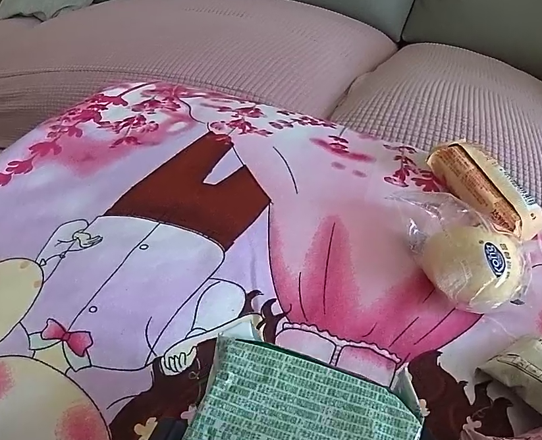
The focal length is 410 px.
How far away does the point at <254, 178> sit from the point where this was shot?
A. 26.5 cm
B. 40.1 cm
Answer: A
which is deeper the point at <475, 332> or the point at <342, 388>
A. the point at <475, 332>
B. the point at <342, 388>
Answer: A
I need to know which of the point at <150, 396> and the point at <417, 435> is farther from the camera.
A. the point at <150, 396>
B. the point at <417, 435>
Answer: A
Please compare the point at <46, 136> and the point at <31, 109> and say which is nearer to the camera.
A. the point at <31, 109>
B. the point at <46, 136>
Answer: B
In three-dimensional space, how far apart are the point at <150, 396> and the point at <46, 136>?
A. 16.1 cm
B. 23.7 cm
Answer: B
